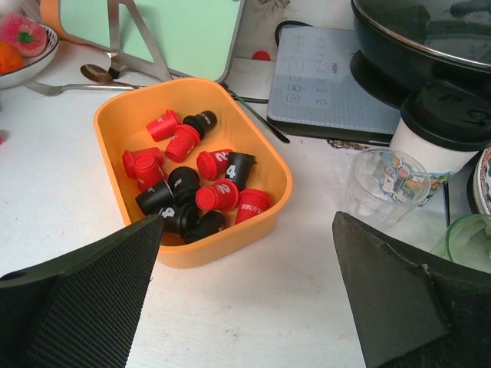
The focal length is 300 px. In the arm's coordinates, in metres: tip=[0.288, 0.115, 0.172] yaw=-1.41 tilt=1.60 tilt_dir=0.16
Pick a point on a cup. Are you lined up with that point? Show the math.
Cup: at (387, 185)
Going straight down, the gripper lands at: (243, 324)
Offset right in the picture ≈ 0.160 m
Offset up in the picture ≈ 0.138 m
Picture right, in the arm's axes = (cos(yaw), sin(yaw)) = (cos(-1.41), sin(-1.41)) = (0.160, -0.987)
Picture up, in the arm's axes = (-sin(yaw), cos(yaw)) = (0.987, 0.160)
Move = offset right × picture right + offset up × picture up = 0.160 × (0.160, -0.987) + 0.138 × (0.987, 0.160) = (0.162, -0.136) m
Goal = tip + move = (0.288, 0.115) + (0.162, -0.136) = (0.450, -0.021) m
Distance to move = √(0.162² + (-0.136)²) = 0.212 m
Lined up (within 0.02 m)? 0.212 ≥ 0.02, so no
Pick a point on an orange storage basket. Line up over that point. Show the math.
Orange storage basket: at (121, 119)
Going straight down, the gripper lands at: (243, 324)
Offset right in the picture ≈ -0.160 m
Offset up in the picture ≈ 0.236 m
Picture right, in the arm's axes = (cos(yaw), sin(yaw)) = (cos(-1.41), sin(-1.41)) = (0.160, -0.987)
Picture up, in the arm's axes = (-sin(yaw), cos(yaw)) = (0.987, 0.160)
Move = offset right × picture right + offset up × picture up = -0.160 × (0.160, -0.987) + 0.236 × (0.987, 0.160) = (0.207, 0.196) m
Goal = tip + move = (0.288, 0.115) + (0.207, 0.196) = (0.495, 0.311) m
Distance to move = √(0.207² + 0.196²) = 0.285 m
Lined up already (within 0.02 m)? 0.285 ≥ 0.02, so no
